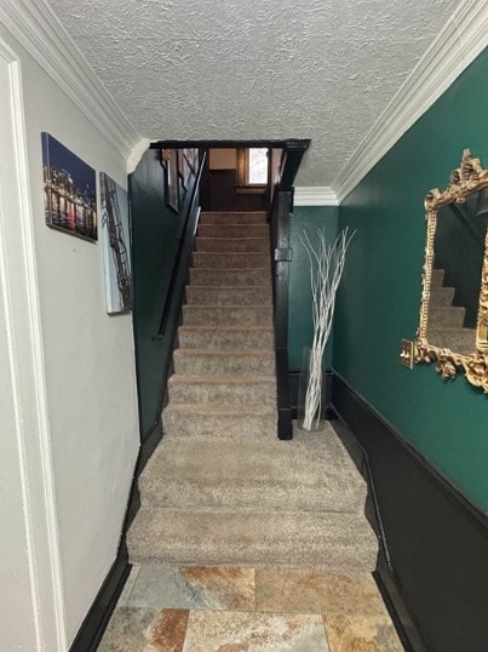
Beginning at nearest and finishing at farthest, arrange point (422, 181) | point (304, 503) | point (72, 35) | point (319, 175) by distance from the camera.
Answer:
point (72, 35) < point (422, 181) < point (304, 503) < point (319, 175)

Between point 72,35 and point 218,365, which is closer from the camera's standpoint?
point 72,35

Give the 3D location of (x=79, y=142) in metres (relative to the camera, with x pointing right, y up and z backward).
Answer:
(-0.66, 0.72, -1.44)

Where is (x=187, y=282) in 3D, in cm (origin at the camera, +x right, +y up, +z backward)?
(-60, 43, -372)

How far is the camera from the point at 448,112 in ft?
4.32

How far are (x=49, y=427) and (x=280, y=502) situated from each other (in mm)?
1341

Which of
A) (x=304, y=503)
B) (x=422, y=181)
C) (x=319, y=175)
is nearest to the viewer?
(x=422, y=181)

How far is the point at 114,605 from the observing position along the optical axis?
4.93 feet

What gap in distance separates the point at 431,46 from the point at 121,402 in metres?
1.93

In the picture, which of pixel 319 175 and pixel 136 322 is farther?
pixel 319 175

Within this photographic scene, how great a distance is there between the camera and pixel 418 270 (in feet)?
5.07

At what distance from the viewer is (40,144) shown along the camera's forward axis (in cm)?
116

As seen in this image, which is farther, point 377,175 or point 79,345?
point 377,175

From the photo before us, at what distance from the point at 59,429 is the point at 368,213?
203 cm

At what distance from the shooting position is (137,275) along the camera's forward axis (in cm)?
213

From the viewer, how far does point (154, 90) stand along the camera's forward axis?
1473mm

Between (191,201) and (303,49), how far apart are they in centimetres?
293

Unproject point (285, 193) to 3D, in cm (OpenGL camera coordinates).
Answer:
(29, 92, -258)

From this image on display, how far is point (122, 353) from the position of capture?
6.14 ft

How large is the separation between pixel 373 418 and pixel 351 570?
791mm

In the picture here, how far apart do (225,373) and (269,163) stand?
126 inches

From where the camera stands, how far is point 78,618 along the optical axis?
48.7 inches

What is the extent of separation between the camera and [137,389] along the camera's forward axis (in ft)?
6.85
